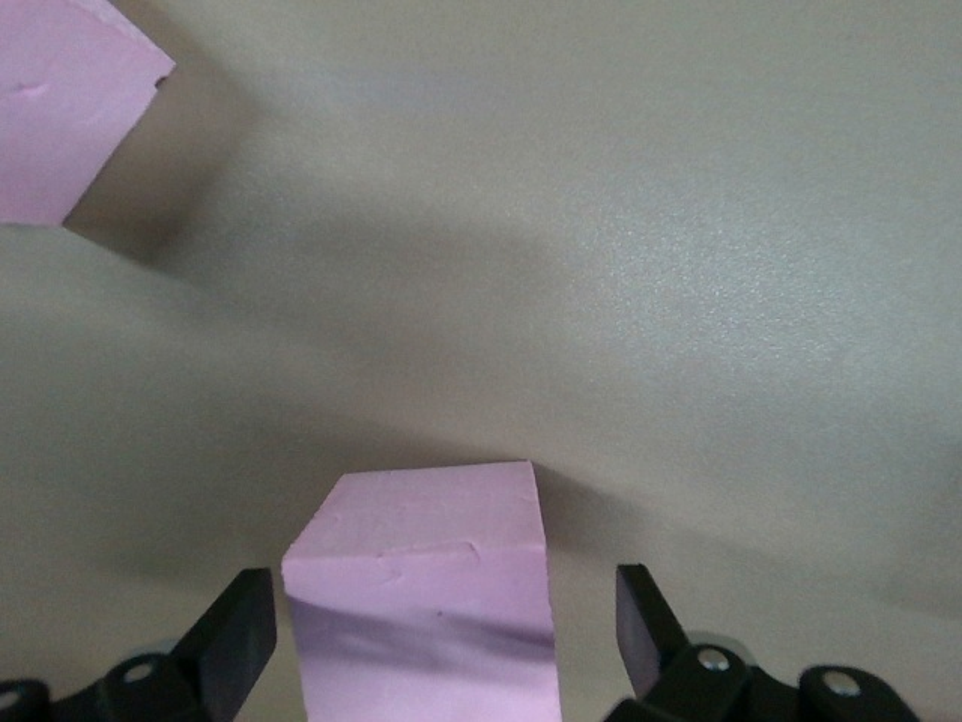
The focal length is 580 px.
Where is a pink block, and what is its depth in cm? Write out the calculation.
Pixel: (415, 575)
Opposite edges: (291, 609), (548, 591)
Apparent size = sqrt((548 - 291)^2 + (609 - 591)^2) = 258 px
Actual size: about 6.0 cm
Distance from the camera = focal length * actual size / apparent size = 580 * 6.0 / 258 = 13.5 cm
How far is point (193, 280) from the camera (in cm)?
18.4
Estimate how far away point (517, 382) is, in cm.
18.6
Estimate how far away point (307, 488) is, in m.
0.193
